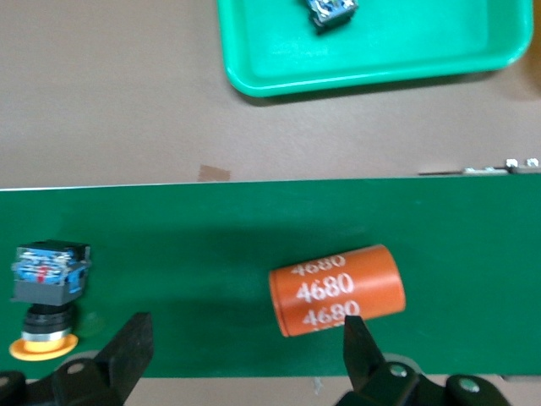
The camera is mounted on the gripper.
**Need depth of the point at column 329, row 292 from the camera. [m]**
~0.209 m.

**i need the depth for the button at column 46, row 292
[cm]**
~22.2 cm.

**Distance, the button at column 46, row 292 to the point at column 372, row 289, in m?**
~0.219 m.

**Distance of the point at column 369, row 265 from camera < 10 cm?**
No.

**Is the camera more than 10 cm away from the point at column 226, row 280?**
Yes.

